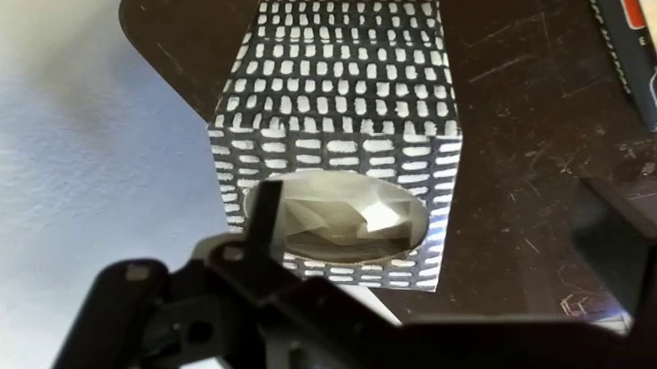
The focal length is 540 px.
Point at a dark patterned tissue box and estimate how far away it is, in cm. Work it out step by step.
Pixel: (338, 104)
Edge pixels: (208, 129), (460, 147)
Size in the image = √((460 - 208)² + (147 - 129)²) = 253 px
Physical size ≈ 10.8 cm
Distance from the camera = focal length × physical size / size in the image = 540 × 10.8 / 253 = 23.1 cm
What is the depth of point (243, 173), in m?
0.246
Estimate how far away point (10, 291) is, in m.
0.476
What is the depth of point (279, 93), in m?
0.244
